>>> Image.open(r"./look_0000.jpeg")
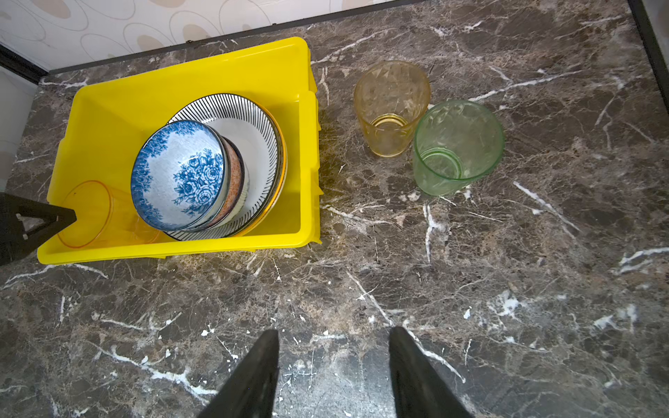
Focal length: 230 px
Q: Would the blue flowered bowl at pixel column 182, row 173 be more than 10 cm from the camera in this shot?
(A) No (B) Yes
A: (B) Yes
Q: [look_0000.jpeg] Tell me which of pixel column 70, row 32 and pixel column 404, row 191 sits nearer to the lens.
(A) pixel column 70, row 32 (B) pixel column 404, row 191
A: (B) pixel column 404, row 191
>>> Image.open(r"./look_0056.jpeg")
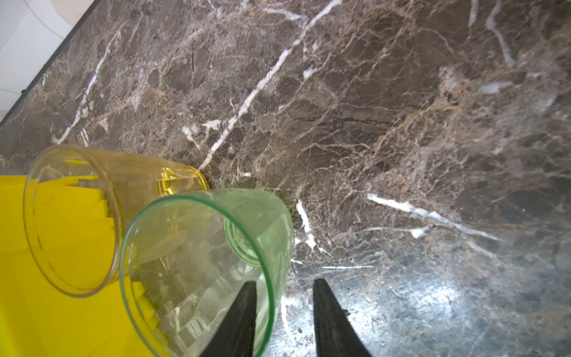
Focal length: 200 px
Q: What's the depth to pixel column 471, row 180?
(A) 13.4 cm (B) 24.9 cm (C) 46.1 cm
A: (A) 13.4 cm
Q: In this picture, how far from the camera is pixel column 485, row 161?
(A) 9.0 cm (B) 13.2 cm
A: (B) 13.2 cm
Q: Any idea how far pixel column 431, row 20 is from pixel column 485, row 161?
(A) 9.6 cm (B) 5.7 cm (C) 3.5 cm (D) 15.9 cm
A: (A) 9.6 cm
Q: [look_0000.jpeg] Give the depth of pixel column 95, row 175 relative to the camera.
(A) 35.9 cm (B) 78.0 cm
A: (A) 35.9 cm
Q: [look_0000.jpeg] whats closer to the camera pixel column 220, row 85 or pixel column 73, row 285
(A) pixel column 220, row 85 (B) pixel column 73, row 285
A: (A) pixel column 220, row 85
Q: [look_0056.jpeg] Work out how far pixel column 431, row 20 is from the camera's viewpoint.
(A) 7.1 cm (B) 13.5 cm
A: (B) 13.5 cm
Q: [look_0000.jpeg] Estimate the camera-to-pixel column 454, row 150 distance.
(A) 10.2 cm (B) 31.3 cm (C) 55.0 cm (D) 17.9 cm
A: (B) 31.3 cm
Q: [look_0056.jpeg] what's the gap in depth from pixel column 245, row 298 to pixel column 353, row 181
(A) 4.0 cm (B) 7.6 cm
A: (B) 7.6 cm
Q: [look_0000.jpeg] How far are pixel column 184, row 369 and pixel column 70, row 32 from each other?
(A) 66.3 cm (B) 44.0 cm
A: (A) 66.3 cm
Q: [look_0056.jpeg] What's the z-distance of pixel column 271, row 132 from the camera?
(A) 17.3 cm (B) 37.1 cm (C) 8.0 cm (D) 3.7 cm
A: (A) 17.3 cm
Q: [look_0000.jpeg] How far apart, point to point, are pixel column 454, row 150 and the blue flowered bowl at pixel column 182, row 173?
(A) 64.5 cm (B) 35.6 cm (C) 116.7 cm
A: (B) 35.6 cm
